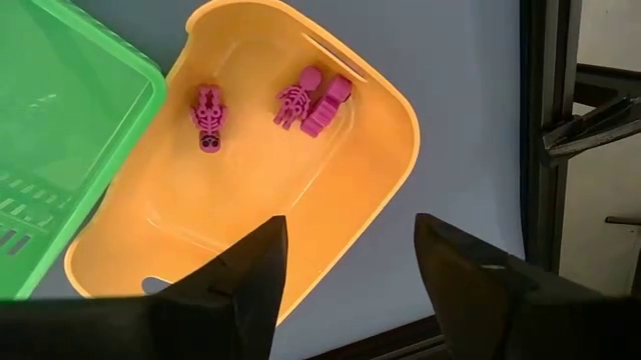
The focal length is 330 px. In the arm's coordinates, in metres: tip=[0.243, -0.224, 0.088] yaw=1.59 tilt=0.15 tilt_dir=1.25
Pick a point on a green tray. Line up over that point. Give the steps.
Green tray: pixel (83, 89)
Spot straight below the gripper: (314, 149)
Offset right in the image ~ -0.114 m
Offset up in the image ~ 0.037 m
Image right, in the arm's axes = (cos(yaw), sin(yaw)) = (cos(1.59), sin(1.59)) = (-0.019, 1.000)
Image up, in the arm's axes = (-sin(yaw), cos(yaw)) = (-1.000, -0.019)
Move = offset right * image right + offset up * image up = -0.114 * (-0.019, 1.000) + 0.037 * (-1.000, -0.019) = (-0.035, -0.115) m
Goal = tip + move = (0.243, -0.224) + (-0.035, -0.115) = (0.208, -0.339) m
Distance to move = sqrt((-0.035)**2 + (-0.115)**2) = 0.120 m
Lined up to begin with (within 0.02 m)? 0.120 >= 0.02, so no
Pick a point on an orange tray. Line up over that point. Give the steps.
Orange tray: pixel (190, 198)
Spot straight below the gripper: (314, 149)
Offset right in the image ~ -0.075 m
Offset up in the image ~ -0.028 m
Image right, in the arm's axes = (cos(yaw), sin(yaw)) = (cos(1.59), sin(1.59)) = (-0.019, 1.000)
Image up, in the arm's axes = (-sin(yaw), cos(yaw)) = (-1.000, -0.019)
Move = offset right * image right + offset up * image up = -0.075 * (-0.019, 1.000) + (-0.028) * (-1.000, -0.019) = (0.029, -0.074) m
Goal = tip + move = (0.243, -0.224) + (0.029, -0.074) = (0.272, -0.298) m
Distance to move = sqrt(0.029**2 + (-0.074)**2) = 0.079 m
Lined up to begin with (within 0.02 m)? 0.079 >= 0.02, so no
